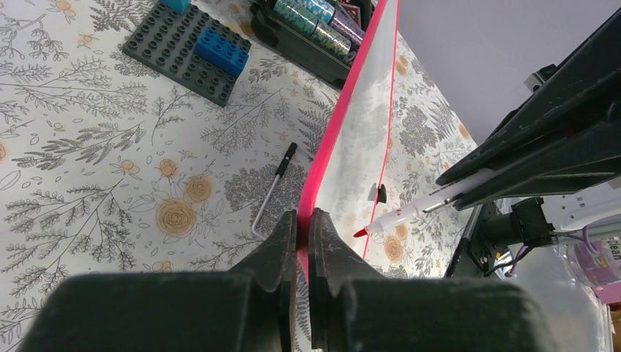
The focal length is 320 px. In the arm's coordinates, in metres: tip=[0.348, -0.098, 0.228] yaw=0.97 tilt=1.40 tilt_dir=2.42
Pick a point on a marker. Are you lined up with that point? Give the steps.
Marker: pixel (445, 194)
Spot straight below the gripper: (190, 285)
Gap right in the picture ≈ 0.065 m
Gap up in the picture ≈ 0.017 m
Picture right, in the arm's axes = (cos(yaw), sin(yaw)) = (cos(0.97), sin(0.97)) = (0.565, 0.825)
Picture up, in the arm's axes = (-sin(yaw), cos(yaw)) = (-0.825, 0.565)
Move = gap right · picture right + gap up · picture up = 0.065 · (0.565, 0.825) + 0.017 · (-0.825, 0.565) = (0.023, 0.063) m
New position = tip + move = (0.348, -0.098) + (0.023, 0.063) = (0.371, -0.035) m
Length of the move = √(0.023² + 0.063²) = 0.067 m
Lined up (within 0.02 m)? 0.067 ≥ 0.02, so no
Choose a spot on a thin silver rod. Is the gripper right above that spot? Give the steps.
Thin silver rod: pixel (257, 234)
Spot straight below the gripper: (190, 285)
Gap right in the picture ≈ 0.067 m
Gap up in the picture ≈ 0.064 m
Picture right, in the arm's axes = (cos(yaw), sin(yaw)) = (cos(0.97), sin(0.97)) = (0.565, 0.825)
Picture up, in the arm's axes = (-sin(yaw), cos(yaw)) = (-0.825, 0.565)
Move = gap right · picture right + gap up · picture up = 0.067 · (0.565, 0.825) + 0.064 · (-0.825, 0.565) = (-0.015, 0.091) m
New position = tip + move = (0.348, -0.098) + (-0.015, 0.091) = (0.333, -0.007) m
Length of the move = √((-0.015)² + 0.091²) = 0.092 m
Lined up (within 0.02 m)? 0.092 ≥ 0.02, so no
